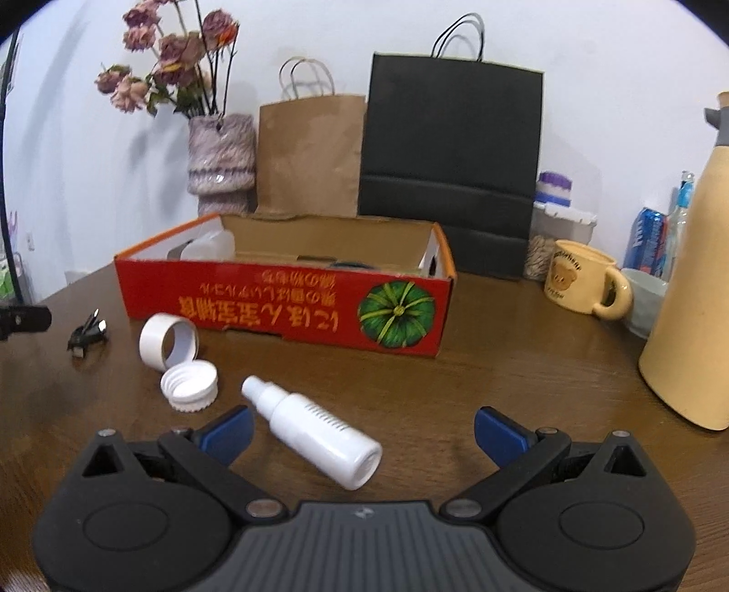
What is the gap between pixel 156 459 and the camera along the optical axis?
0.074m

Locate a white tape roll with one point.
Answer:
[168, 339]

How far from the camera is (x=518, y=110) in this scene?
363 mm

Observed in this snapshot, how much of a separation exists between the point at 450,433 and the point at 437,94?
43.9 centimetres

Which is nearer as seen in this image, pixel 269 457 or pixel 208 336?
pixel 269 457

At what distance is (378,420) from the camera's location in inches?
8.30

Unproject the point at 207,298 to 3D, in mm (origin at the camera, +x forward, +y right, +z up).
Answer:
(276, -141, 27)

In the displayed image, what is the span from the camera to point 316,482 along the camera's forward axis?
0.165 m

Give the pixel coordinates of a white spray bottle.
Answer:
(315, 431)

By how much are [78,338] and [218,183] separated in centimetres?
37.7

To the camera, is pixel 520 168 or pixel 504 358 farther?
pixel 520 168

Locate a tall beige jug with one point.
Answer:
[692,283]

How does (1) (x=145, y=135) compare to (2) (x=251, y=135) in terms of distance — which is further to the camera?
(1) (x=145, y=135)

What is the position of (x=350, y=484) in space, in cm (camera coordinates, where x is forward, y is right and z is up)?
(15.2, -0.8, -7.6)

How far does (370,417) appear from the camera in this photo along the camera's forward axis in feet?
0.702

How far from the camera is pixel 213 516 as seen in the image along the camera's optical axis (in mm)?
50

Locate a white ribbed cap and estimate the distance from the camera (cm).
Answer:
(189, 385), 20.2 cm

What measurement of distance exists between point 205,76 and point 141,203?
0.434 m

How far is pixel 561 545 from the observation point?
4.1 centimetres

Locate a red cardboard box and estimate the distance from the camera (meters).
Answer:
(292,305), 0.268 meters

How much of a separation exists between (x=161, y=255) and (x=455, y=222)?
0.396 metres

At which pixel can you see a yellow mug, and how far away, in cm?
(583, 285), 37.1 cm

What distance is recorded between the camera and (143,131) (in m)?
0.606
